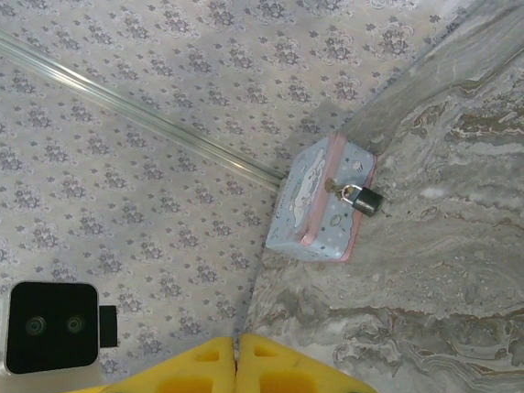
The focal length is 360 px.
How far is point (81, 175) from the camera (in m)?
0.749
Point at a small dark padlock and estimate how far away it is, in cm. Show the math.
Location: (365, 201)
Opposite edges: (342, 188), (378, 207)
Size in the image = sqrt((378 - 342)^2 + (207 - 188)^2) = 41 px
Actual size: about 5.3 cm
Depth = focal length * actual size / size in the image = 360 * 5.3 / 41 = 46.5 cm
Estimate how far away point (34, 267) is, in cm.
65.3
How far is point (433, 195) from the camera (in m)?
0.391
